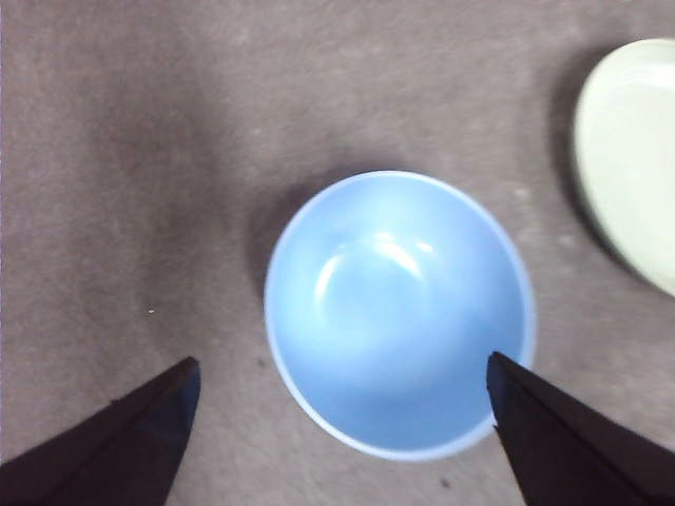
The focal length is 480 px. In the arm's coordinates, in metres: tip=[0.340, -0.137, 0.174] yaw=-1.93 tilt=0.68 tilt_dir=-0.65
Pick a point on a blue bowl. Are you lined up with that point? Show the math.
Blue bowl: at (397, 285)
Spot straight below the gripper: (299, 379)
Offset right in the image ≈ 0.061 m
Offset up in the image ≈ 0.054 m
Image right, in the arm's axes = (cos(yaw), sin(yaw)) = (cos(-1.93), sin(-1.93)) = (-0.352, -0.936)
Image up, in the arm's axes = (-sin(yaw), cos(yaw)) = (0.936, -0.352)
Move = offset right × image right + offset up × image up = 0.061 × (-0.352, -0.936) + 0.054 × (0.936, -0.352) = (0.029, -0.076) m
New position = tip + move = (0.340, -0.137) + (0.029, -0.076) = (0.369, -0.213) m
Distance to move = √(0.029² + (-0.076)²) = 0.081 m
Lined up (within 0.02 m)? 0.081 ≥ 0.02, so no
